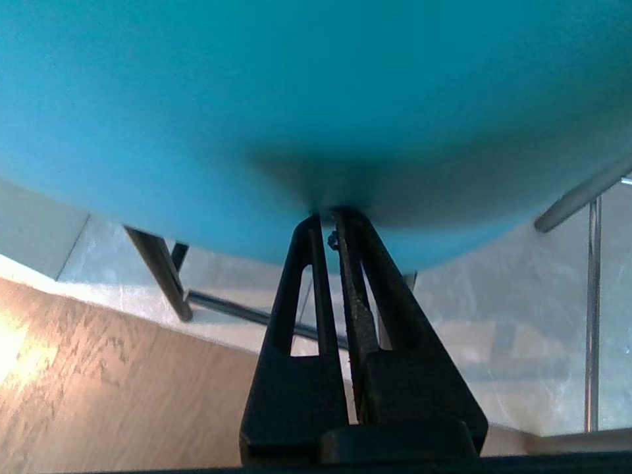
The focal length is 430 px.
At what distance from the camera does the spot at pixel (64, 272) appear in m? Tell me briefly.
About 0.877 meters.

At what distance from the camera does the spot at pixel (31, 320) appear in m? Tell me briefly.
About 0.840 meters.

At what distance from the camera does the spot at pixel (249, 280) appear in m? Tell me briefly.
About 0.855 meters.

